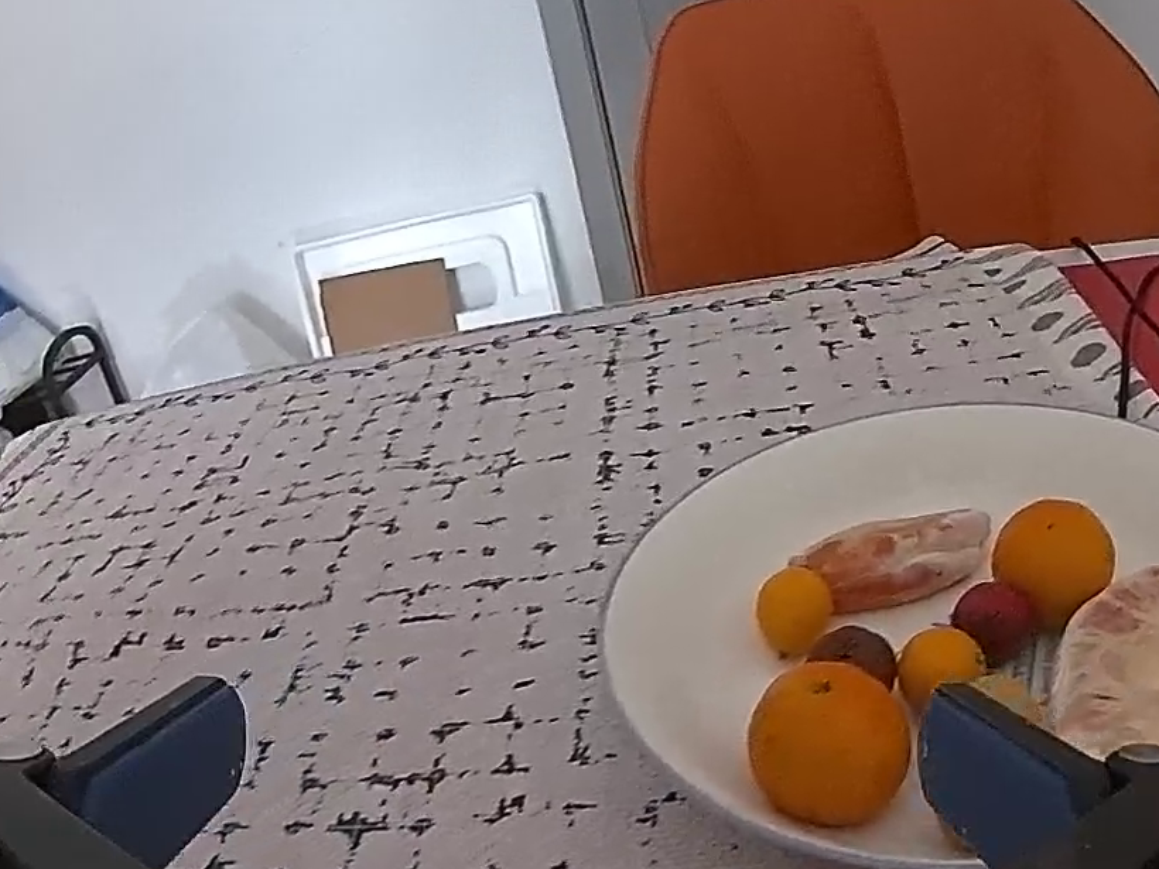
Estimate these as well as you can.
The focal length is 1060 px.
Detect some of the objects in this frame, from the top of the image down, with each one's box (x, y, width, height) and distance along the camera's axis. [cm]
brown cardboard box: [318, 259, 139, 96]; 185.9 cm
orange fruit: [992, 499, 123, 130]; 28.1 cm
peeled pomelo segment: [794, 510, 200, 103]; 31.7 cm
orange fruit: [755, 565, 79, 93]; 31.0 cm
orange fruit: [899, 626, 89, 82]; 26.7 cm
orange fruit: [748, 663, 165, 165]; 23.7 cm

